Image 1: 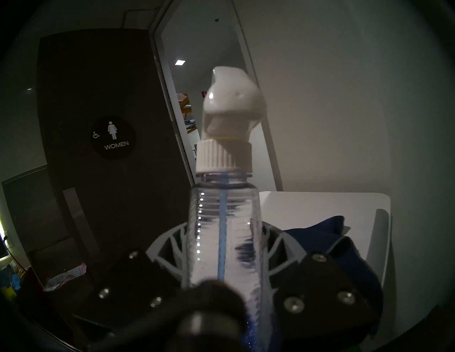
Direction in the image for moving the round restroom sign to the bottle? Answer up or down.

down

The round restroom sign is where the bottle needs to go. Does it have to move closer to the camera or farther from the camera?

farther

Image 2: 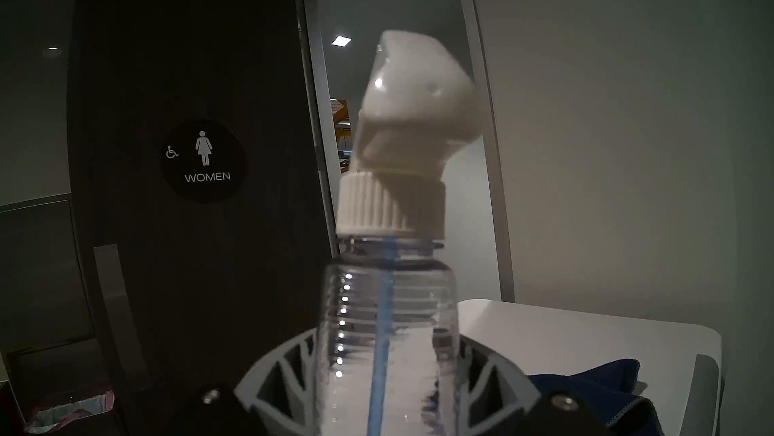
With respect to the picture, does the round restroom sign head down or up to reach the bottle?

down

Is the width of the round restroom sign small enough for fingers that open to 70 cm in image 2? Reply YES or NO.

YES

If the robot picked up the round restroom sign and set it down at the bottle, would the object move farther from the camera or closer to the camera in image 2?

closer

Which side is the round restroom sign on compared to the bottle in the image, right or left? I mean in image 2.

left

